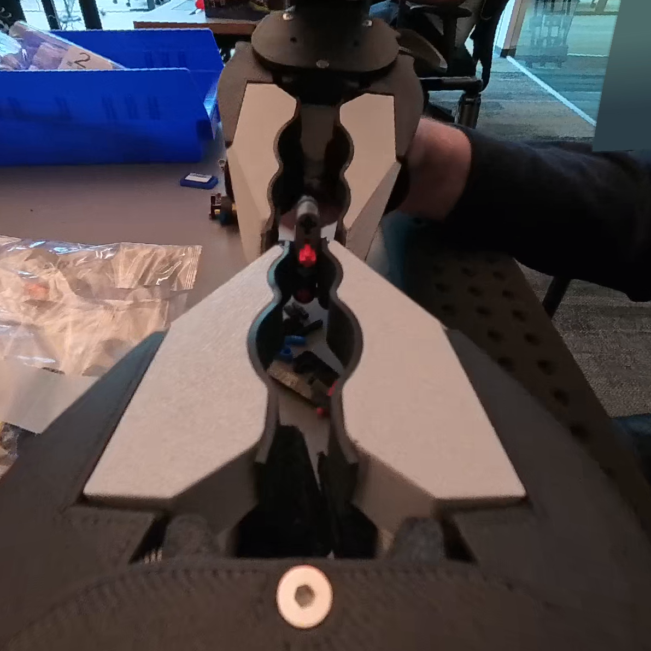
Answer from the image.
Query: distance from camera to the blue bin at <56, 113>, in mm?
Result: I'd estimate 431 millimetres.
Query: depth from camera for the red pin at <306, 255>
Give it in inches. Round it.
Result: 5 inches.
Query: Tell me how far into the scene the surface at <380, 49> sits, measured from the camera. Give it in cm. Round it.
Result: Looks like 20 centimetres.
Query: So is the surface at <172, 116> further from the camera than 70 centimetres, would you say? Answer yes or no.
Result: No
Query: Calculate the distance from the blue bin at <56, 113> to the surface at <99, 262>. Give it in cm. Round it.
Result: ~25 centimetres
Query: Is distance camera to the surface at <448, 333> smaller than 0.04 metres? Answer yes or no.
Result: No
